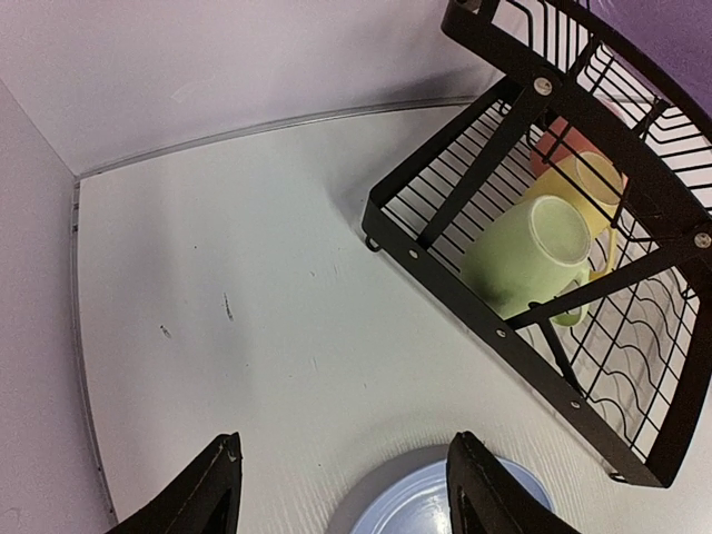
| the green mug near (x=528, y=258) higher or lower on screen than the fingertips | higher |
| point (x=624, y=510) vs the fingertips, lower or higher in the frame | lower |
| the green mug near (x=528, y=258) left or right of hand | right |
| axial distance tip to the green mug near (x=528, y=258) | 0.160 m |
